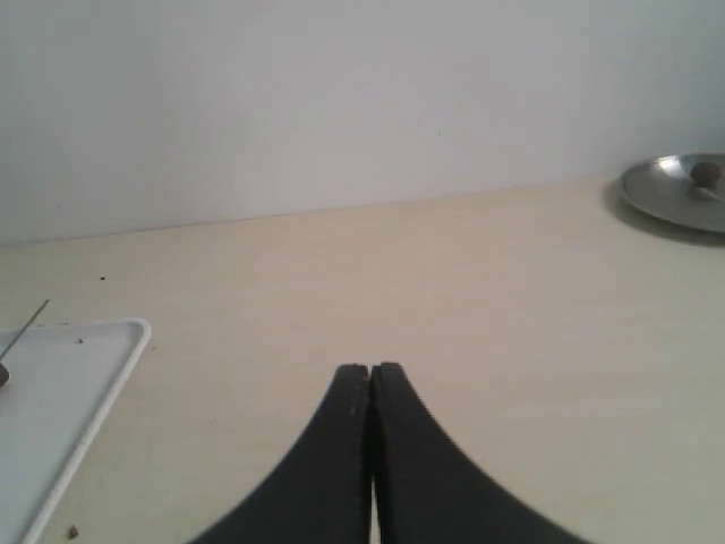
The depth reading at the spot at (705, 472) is 12 in.
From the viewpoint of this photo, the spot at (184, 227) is 27 in away.
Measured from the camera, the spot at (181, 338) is 19 in away.
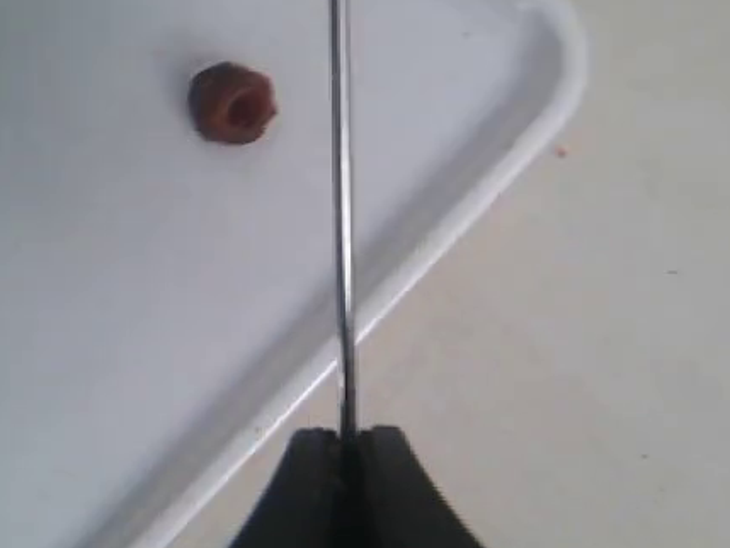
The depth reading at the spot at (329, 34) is 10 in.
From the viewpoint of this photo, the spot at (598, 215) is 9 in away.
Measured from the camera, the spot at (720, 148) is 9 in away.
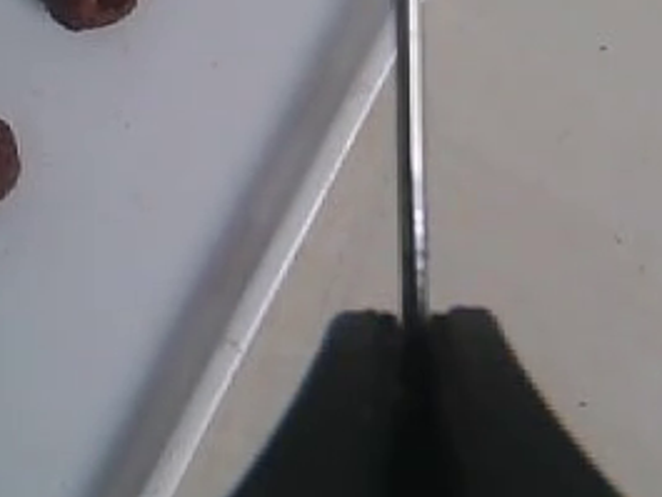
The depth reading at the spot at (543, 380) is 12 in.
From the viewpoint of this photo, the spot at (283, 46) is 12 in away.
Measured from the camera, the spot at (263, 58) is 12 in away.
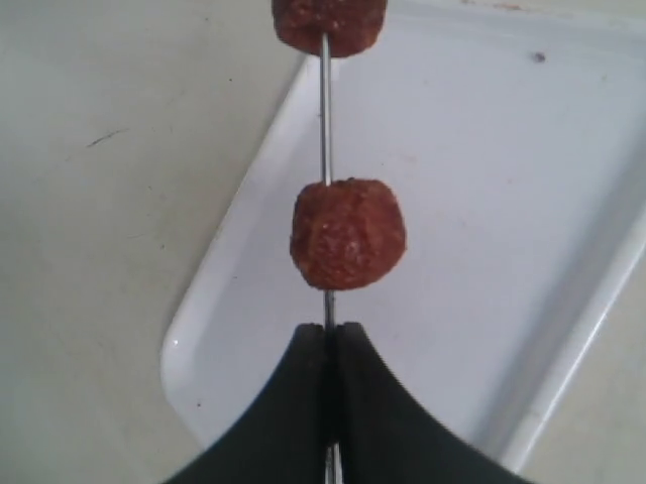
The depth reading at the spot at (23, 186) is 20 in.
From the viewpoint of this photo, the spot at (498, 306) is 8 in away.
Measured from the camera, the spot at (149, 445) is 12 in away.
